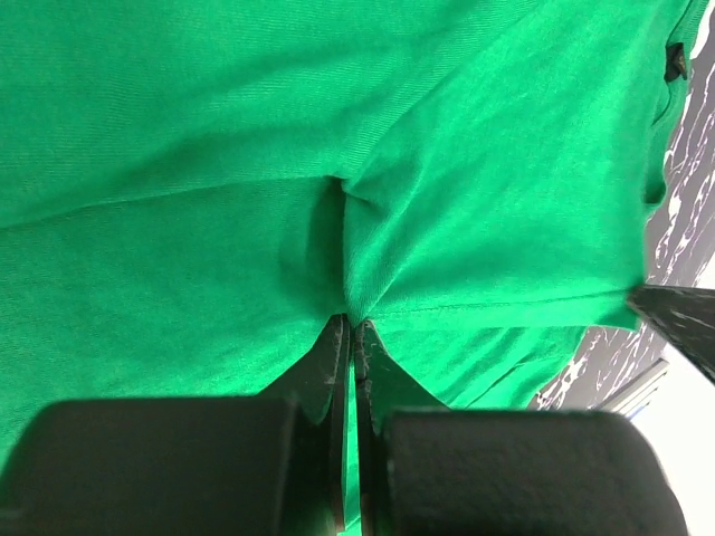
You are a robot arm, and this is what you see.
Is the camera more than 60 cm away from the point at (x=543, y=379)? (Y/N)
N
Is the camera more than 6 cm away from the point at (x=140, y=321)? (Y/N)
Y
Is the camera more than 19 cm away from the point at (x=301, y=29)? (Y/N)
N
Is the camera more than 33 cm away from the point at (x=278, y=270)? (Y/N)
N
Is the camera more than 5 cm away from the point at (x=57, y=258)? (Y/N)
Y
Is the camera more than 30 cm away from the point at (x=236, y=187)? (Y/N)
N
